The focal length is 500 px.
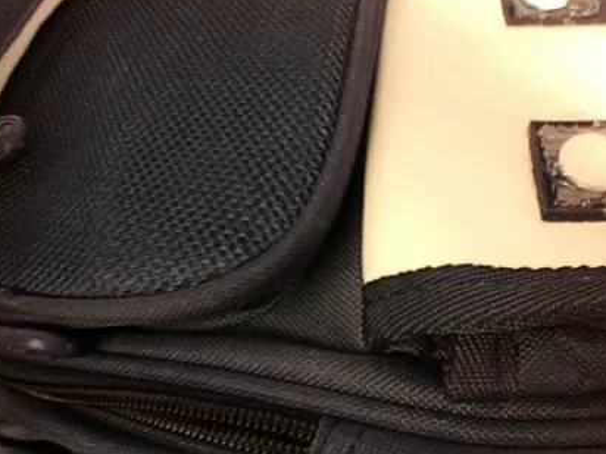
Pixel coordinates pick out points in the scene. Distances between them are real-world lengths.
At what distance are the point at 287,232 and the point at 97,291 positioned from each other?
0.131 feet

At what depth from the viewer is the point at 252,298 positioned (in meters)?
0.092

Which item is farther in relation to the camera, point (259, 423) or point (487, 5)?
point (487, 5)

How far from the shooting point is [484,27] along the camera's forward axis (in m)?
0.111

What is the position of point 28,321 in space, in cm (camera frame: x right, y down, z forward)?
(-6.0, 1.9, 9.7)

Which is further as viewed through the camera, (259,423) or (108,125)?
(108,125)

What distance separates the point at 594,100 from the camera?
91mm

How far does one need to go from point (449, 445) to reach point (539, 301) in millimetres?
29

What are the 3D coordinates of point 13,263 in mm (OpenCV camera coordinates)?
(-66, 7, 102)

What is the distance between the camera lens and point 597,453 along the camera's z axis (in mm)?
72

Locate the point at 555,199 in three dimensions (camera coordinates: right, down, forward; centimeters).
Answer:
(4.5, -0.6, 8.3)

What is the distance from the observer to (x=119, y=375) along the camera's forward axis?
0.316 ft

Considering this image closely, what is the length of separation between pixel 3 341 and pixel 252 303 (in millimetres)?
58

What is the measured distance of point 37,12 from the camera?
142mm

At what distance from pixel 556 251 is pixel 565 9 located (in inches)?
2.73

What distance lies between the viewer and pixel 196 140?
105 mm

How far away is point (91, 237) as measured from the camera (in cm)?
10.0

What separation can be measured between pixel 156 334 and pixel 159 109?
0.167 feet

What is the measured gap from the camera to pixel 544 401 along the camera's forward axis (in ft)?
0.242

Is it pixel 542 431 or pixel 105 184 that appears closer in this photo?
pixel 542 431

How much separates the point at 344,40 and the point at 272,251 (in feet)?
0.174
